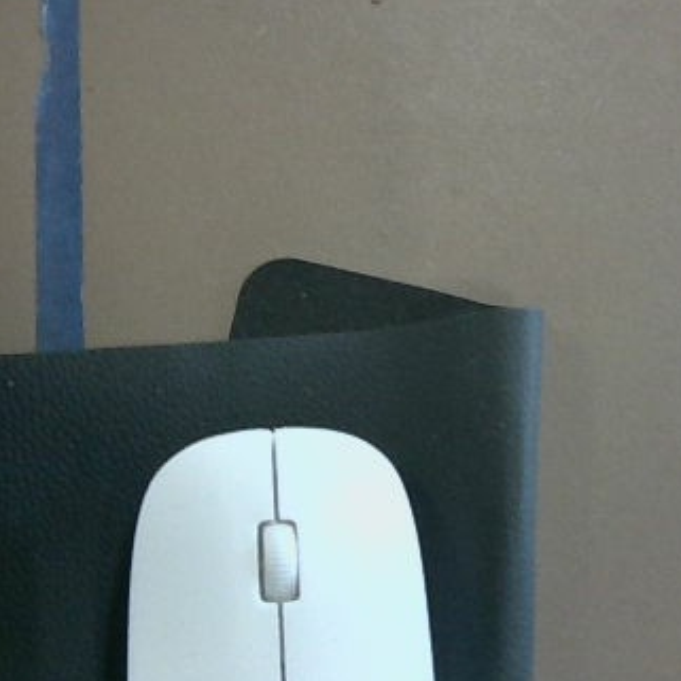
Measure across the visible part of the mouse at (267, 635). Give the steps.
Physical size ~ 5.9 cm
Edges: (128, 635), (429, 635)
Size in pixels = 429 - 128 = 301 px
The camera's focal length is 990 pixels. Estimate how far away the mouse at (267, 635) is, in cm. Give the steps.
Depth = focal length * physical size / size in pixels = 990 * 5.9 / 301 = 19.4 cm
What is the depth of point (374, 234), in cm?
22.9
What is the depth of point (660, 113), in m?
0.244
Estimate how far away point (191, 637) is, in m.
0.192
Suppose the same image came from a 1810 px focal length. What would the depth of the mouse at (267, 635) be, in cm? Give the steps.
Depth = focal length * physical size / size in pixels = 1810 * 5.9 / 301 = 35.5 cm
